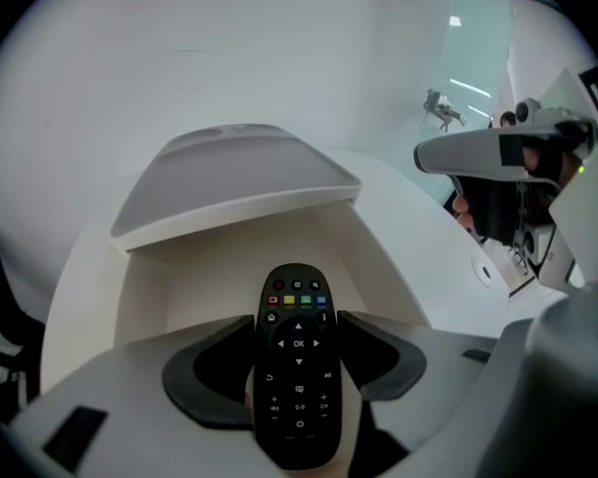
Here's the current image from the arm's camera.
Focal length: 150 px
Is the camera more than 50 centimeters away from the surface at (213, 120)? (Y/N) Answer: N.
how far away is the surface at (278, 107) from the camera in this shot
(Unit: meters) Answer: Approximately 0.320 meters.
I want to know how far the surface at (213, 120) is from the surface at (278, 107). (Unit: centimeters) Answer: Approximately 16.1 centimeters.
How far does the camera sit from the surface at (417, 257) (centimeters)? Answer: Approximately 19.0 centimeters.
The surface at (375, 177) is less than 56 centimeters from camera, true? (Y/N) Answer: Y.
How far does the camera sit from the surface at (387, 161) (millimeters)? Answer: Approximately 561 millimeters.
